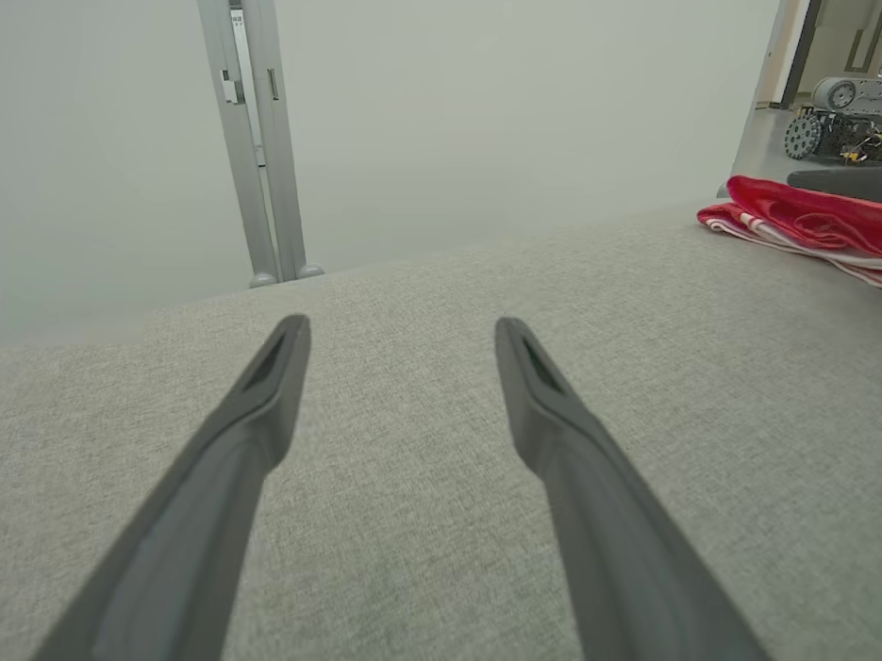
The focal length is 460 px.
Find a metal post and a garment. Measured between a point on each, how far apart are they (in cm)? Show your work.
Metal post: pixel (257, 134), depth: about 58.4 cm
Garment: pixel (839, 230), depth: about 33.1 cm
Offset across the image: about 53.0 cm
Depth offset = 58.4 - 33.1 = 25.3 cm
Straight-line distance = sqrt(offset across the image^2 + depth offset^2) = sqrt(53.0^2 + 25.3^2) = 58.7 cm
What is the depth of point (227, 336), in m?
0.283
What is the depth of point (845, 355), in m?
0.238
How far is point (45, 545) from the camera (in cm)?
16.0
